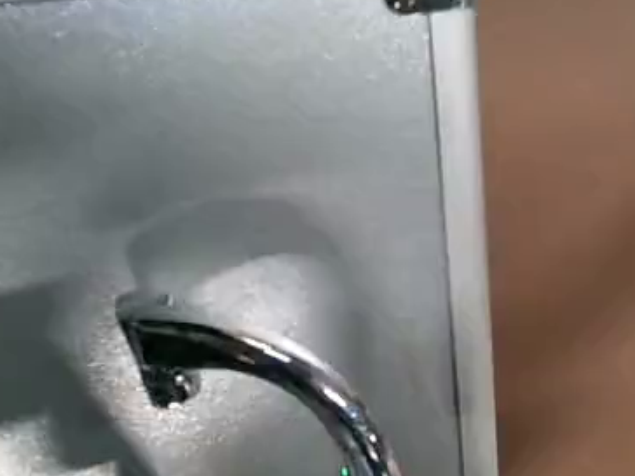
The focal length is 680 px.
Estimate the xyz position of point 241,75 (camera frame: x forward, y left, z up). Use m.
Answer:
(0.130, 0.014, 0.030)

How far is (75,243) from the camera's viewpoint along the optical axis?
0.13 m

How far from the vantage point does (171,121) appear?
5.05 inches

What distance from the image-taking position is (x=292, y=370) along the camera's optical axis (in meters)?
0.13

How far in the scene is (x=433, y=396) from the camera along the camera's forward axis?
0.513 ft

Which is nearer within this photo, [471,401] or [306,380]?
[306,380]

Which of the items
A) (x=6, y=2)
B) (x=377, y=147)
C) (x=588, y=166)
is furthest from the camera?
(x=588, y=166)

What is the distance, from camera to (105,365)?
0.445 ft

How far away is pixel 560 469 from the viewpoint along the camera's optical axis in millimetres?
383

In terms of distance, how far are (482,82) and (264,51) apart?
20.4cm

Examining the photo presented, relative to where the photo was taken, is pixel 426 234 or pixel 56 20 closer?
pixel 56 20

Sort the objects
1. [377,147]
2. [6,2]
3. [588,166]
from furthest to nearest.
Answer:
[588,166]
[377,147]
[6,2]

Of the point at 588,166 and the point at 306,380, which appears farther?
the point at 588,166

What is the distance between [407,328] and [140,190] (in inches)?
2.51

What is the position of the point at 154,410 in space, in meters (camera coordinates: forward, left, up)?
(0.140, 0.034, -0.036)

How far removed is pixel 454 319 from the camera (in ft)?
0.50

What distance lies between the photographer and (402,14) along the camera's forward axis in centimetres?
13.5

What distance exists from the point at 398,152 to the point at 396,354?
45 millimetres

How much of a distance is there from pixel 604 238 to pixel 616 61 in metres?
0.09

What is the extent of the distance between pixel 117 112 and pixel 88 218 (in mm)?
20

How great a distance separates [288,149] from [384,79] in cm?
2.4

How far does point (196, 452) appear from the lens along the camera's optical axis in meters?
0.14

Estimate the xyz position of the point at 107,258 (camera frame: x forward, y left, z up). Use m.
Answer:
(0.131, 0.039, -0.004)
